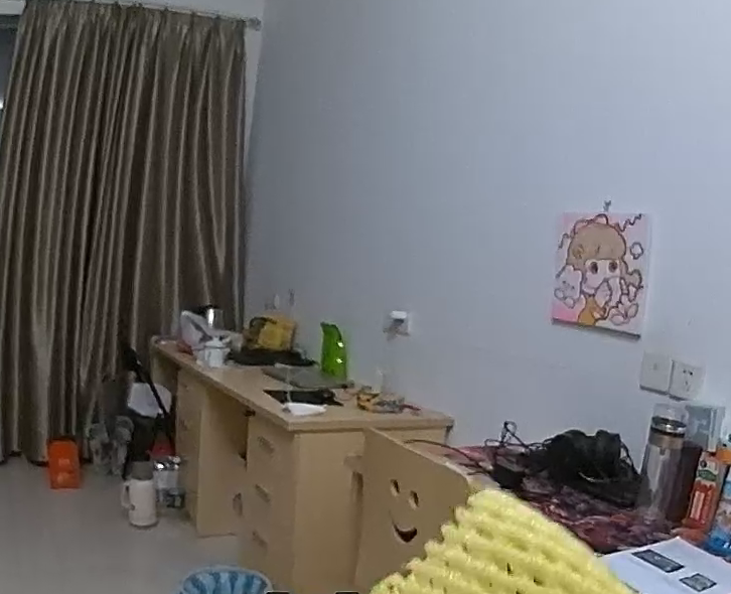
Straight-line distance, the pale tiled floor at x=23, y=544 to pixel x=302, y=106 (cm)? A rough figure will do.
I get 247 cm.
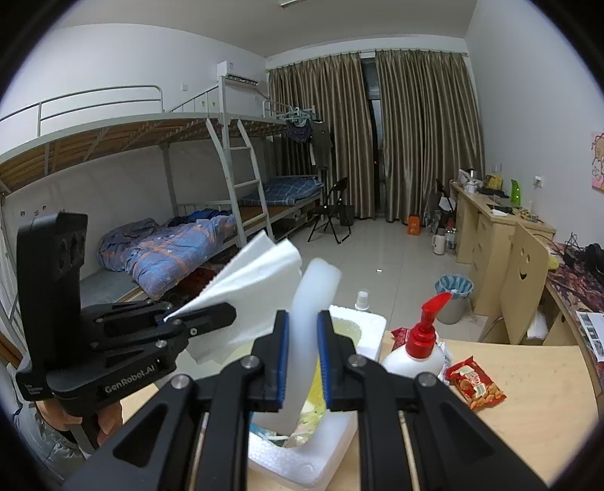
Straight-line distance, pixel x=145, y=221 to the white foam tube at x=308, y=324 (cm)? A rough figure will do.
I get 219 cm.
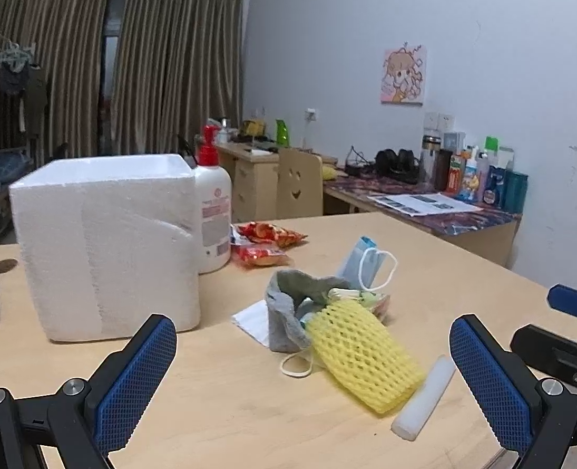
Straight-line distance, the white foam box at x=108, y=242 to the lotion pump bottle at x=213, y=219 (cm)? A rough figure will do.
I get 18 cm.
